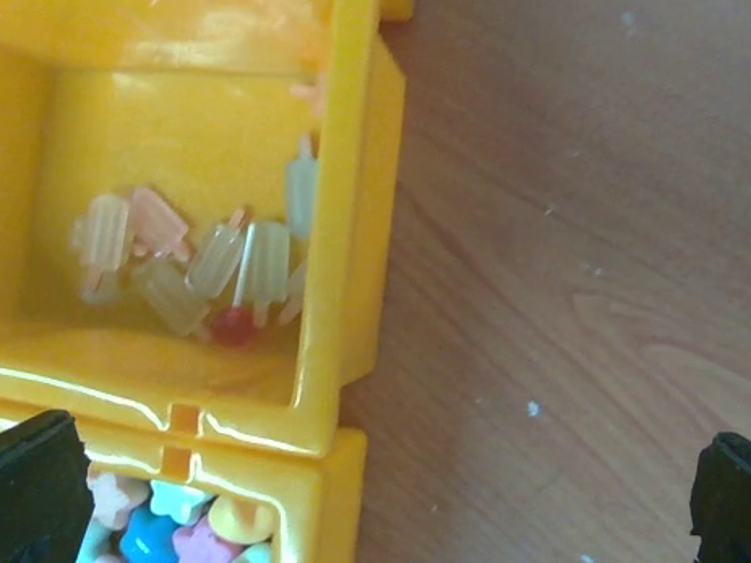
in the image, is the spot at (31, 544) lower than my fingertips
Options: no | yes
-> yes
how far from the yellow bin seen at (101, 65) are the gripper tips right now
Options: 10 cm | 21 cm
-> 21 cm
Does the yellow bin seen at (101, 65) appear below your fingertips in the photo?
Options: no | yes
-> no
